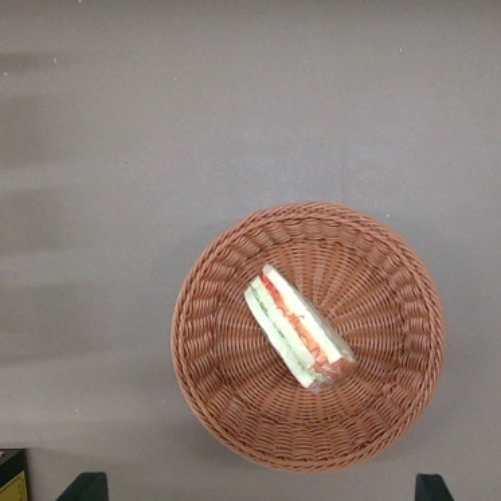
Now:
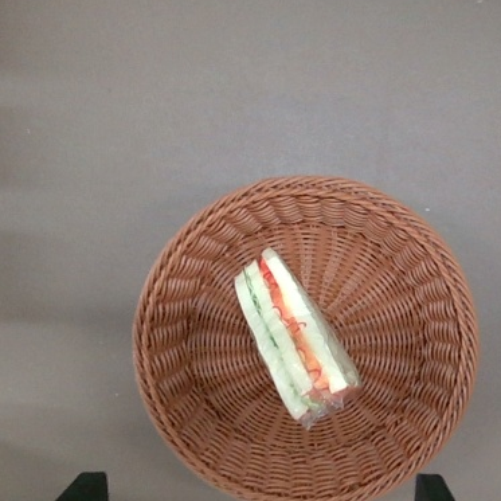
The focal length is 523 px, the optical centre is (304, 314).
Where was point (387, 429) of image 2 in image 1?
[384, 395]
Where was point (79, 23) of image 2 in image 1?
[96, 116]
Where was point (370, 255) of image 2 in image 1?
[347, 258]
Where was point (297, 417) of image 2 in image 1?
[307, 385]
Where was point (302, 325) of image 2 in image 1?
[301, 317]
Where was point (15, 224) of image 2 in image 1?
[66, 278]
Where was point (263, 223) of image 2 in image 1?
[260, 246]
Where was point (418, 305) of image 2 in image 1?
[392, 292]
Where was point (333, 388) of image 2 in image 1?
[331, 360]
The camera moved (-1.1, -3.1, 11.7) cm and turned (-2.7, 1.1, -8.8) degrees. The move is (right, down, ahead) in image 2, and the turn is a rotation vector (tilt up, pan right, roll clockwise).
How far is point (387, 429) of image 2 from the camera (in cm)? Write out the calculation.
Match in image 1: (384, 395)
Lens distortion: small
With the camera's turn undone = (384, 395) rotated by (2.7, -1.1, 8.8) degrees = (362, 380)
Shift in y = 380 − 429 = -49 px
Pixels from centre = 380 − 314 = 66 px
Depth = (focal length × move down − pixels from centre × move ahead) / shift = (523 × (-3.1) − 66 × 11.7) / (-49) = (-1621.3 − 772.2) / (-49) = -2393.5 / (-49) = 48.8 cm
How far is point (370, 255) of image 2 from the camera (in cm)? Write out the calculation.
Match in image 1: (347, 258)
Lens distortion: small
With the camera's turn undone = (347, 258) rotated by (2.7, -1.1, 8.8) degrees = (347, 240)
Shift in x = 347 − 370 = -23 px
Pixels from centre = 347 − 304 = 43 px
Depth = (focal length × move right − pixels from centre × move ahead) / shift = (523 × (-1.1) − 43 × 11.7) / (-23) = (-575.3 − 503.1) / (-23) = -1078.4 / (-23) = 46.9 cm
